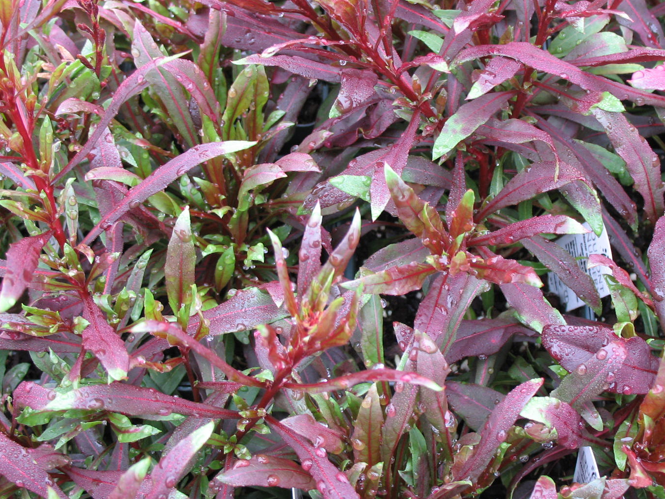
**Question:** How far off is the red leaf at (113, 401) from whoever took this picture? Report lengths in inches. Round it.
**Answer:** 11 inches

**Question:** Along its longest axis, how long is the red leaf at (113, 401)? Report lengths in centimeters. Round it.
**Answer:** 7 centimeters

